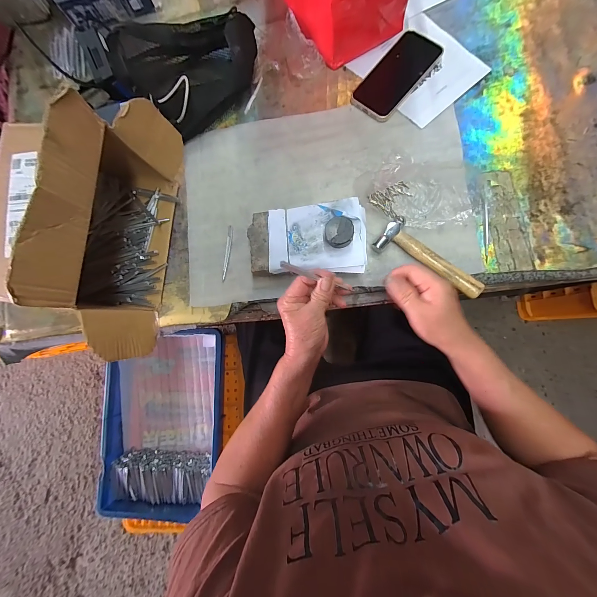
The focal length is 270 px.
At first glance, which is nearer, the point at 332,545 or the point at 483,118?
the point at 332,545

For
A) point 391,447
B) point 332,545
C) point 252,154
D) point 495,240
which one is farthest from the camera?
point 252,154

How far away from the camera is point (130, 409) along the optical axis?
682mm

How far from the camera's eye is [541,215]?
0.387 m

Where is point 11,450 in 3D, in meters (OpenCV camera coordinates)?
(-1.009, 0.533, 0.949)

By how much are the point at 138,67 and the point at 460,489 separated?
0.739 meters

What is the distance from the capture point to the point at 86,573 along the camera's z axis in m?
0.864

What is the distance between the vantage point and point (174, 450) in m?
0.665

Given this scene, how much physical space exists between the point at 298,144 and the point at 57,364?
1.164 m

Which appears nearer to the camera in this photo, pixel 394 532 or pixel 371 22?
pixel 394 532

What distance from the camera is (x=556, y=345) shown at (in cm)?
83.3

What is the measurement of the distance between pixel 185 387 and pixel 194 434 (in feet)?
0.386

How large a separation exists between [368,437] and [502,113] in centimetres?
50.1

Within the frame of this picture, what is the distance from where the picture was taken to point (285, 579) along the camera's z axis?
0.596ft

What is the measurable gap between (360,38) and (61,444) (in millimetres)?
1409

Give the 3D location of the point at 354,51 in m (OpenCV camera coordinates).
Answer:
(0.090, -0.393, 0.431)

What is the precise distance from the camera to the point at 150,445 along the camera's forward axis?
0.674m

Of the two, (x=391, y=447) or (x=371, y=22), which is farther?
(x=371, y=22)

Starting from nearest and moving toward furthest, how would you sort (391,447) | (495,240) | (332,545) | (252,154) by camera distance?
(332,545)
(391,447)
(495,240)
(252,154)

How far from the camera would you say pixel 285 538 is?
0.207 meters

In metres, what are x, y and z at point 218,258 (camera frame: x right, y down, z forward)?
(-0.129, -0.064, 0.434)

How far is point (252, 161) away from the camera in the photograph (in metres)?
0.448

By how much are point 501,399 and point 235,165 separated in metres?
0.489
